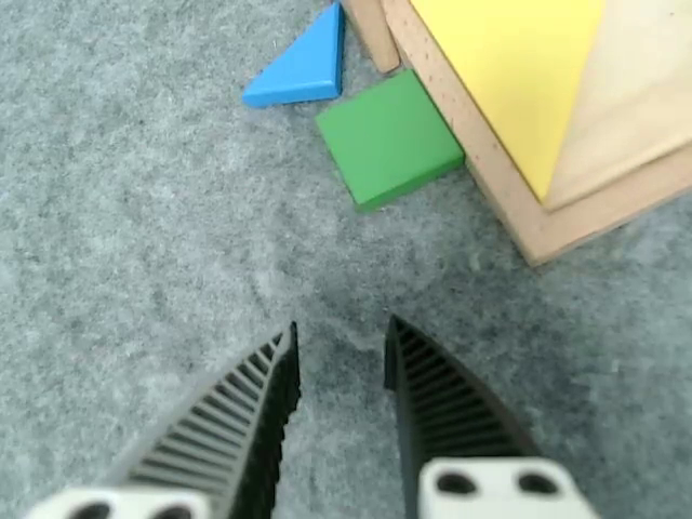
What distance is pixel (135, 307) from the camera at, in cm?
16.3cm
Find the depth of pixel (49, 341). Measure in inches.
6.5in
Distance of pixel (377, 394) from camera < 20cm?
yes
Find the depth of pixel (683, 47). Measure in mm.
133mm
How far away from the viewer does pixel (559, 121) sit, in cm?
13.8cm
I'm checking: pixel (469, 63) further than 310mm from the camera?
no
